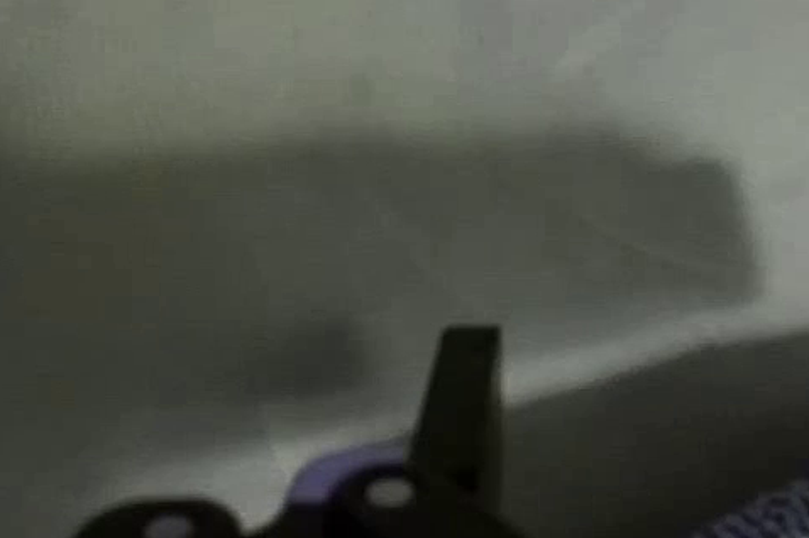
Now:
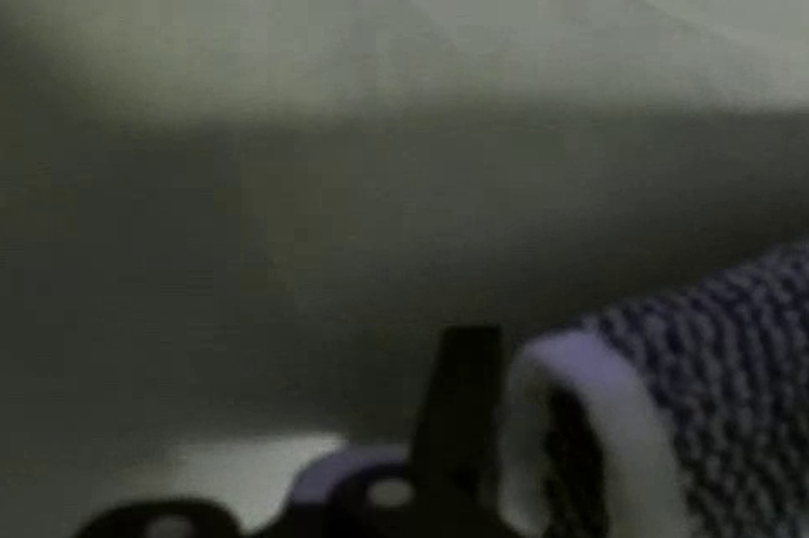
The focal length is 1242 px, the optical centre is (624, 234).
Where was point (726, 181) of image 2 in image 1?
[714, 406]
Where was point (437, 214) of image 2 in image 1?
hidden
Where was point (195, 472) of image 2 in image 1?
out of view
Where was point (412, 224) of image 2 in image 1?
hidden
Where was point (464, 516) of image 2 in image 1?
on the gripper
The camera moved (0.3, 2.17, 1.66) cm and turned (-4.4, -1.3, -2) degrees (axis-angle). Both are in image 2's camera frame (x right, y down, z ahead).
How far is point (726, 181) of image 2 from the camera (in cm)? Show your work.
Match in image 1: (714, 406)
Lens distortion: small
With the camera's turn undone = (714, 406) rotated by (4.4, 1.3, 2) degrees = (737, 313)
Shift in y = 313 - 181 = 132 px
Pixels from centre = 313 - 234 = 79 px
Depth = (focal length * move down - pixels from centre * move ahead) / shift = (1242 * 2.17 - 79 * 1.66) / 132 = (2695.14 - 131.14) / 132 = 2564 / 132 = 19.4 cm
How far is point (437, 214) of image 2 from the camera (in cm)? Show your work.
Match in image 1: hidden, so can't triangulate
Depth by eye ~ 17.3 cm
